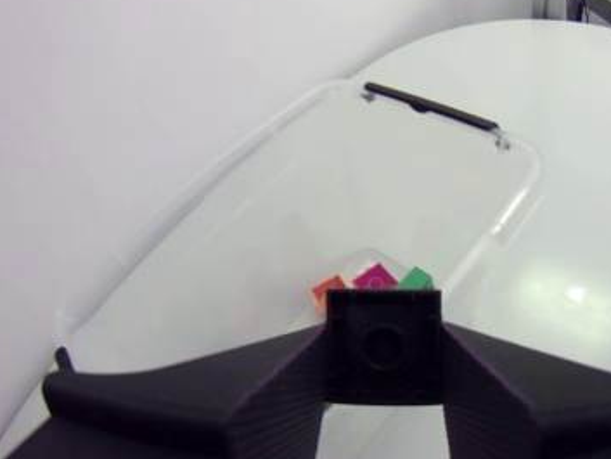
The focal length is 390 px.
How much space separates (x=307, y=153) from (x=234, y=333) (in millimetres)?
164

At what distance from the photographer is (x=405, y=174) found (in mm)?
297

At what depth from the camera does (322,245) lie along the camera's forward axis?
363mm

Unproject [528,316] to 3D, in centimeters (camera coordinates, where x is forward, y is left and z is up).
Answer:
(30.3, -19.6, -7.9)

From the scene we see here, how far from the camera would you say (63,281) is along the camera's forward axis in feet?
1.40

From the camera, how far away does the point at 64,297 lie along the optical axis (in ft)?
1.43

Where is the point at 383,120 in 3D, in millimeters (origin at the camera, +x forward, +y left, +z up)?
(277, -56, 81)

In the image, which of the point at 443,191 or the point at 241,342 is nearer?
the point at 443,191

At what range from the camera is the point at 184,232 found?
26.8 centimetres

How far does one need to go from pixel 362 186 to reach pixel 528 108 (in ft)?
1.06

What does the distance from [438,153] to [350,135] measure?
86 millimetres

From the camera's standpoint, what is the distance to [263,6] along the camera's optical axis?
0.49 metres

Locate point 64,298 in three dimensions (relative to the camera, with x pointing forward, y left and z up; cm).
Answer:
(43.5, 31.6, -8.6)

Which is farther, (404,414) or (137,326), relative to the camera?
(404,414)

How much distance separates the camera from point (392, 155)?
29.4 cm

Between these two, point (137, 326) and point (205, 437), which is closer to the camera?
point (205, 437)

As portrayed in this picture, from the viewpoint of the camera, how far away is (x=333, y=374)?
0.332 ft

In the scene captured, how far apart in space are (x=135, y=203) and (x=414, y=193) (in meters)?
0.35

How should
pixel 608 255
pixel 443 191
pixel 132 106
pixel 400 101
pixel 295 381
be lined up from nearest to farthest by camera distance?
pixel 295 381, pixel 400 101, pixel 443 191, pixel 608 255, pixel 132 106

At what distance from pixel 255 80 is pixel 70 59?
0.27 meters

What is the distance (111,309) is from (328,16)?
1.770 ft

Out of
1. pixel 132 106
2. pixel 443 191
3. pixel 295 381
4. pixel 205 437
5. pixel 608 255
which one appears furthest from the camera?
pixel 132 106

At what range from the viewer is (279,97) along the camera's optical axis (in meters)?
0.58
